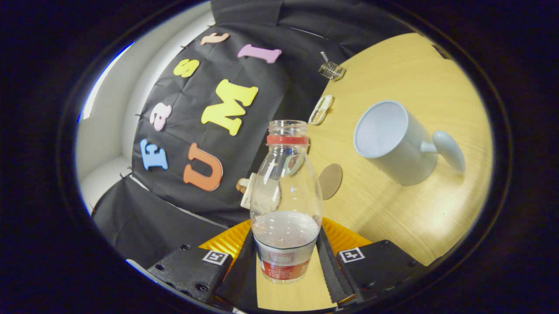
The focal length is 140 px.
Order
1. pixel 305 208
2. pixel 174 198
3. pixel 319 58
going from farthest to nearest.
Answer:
pixel 174 198, pixel 319 58, pixel 305 208

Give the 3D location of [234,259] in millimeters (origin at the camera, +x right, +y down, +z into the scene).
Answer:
(-32, 72, 68)

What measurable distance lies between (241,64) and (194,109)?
454 mm

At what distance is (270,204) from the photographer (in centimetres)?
9.5

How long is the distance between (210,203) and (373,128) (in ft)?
3.511

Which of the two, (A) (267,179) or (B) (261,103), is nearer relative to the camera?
(A) (267,179)

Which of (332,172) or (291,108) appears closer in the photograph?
(332,172)

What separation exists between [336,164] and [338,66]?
20.69 inches

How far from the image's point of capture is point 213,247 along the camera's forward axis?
0.253ft

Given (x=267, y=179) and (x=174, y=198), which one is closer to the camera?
(x=267, y=179)

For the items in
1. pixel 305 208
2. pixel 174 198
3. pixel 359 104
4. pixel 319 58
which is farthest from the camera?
pixel 174 198

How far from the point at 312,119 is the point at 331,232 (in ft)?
2.053

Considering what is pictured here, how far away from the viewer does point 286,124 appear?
0.096 m

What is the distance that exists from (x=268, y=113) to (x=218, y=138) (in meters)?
0.343

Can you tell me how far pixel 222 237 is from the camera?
94 millimetres

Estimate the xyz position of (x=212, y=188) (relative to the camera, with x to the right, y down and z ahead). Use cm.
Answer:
(-48.3, 20.0, 87.2)

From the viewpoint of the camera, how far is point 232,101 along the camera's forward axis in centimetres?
74.0

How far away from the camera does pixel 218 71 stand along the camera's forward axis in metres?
0.681

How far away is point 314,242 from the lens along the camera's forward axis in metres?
0.098

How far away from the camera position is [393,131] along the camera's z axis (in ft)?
0.345

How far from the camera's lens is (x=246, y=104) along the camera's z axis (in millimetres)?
745

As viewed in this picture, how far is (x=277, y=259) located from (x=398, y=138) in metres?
0.157

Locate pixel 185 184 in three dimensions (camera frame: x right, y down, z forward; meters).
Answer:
(-0.720, 0.184, 0.865)
